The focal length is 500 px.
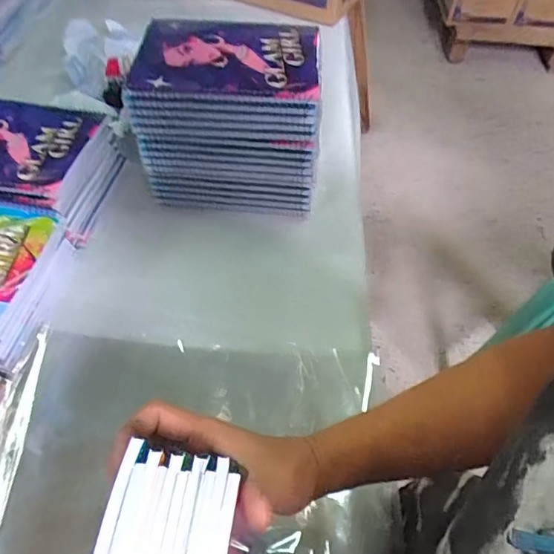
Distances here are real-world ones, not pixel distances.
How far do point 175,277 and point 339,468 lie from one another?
325 mm

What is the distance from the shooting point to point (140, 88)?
50.4 centimetres

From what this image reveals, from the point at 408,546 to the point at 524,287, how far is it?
1.384 m

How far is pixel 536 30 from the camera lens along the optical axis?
7.781 feet

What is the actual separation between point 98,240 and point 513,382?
47.6cm

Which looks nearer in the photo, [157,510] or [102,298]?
[157,510]

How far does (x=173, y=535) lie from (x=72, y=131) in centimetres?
49.0

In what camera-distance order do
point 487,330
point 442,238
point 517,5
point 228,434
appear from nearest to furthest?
1. point 228,434
2. point 487,330
3. point 442,238
4. point 517,5

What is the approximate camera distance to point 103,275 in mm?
564

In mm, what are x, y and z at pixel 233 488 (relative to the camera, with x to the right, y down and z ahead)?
(-21, 103, 245)

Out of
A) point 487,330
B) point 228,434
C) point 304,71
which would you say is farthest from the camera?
point 487,330

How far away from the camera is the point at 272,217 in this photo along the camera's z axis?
2.065ft

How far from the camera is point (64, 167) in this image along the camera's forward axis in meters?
0.547

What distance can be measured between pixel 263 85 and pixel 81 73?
1.209 feet

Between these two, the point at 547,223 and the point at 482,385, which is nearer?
the point at 482,385

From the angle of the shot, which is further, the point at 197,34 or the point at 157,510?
the point at 197,34

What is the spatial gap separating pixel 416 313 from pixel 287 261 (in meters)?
1.011

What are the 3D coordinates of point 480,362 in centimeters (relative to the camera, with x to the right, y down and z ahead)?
(13.6, 5.7, 33.5)

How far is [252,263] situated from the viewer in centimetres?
58.6

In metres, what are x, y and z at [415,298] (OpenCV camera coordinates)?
(0.424, 0.067, 1.534)

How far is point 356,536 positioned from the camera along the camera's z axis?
397mm

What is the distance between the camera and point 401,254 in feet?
5.424

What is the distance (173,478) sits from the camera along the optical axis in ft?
0.810
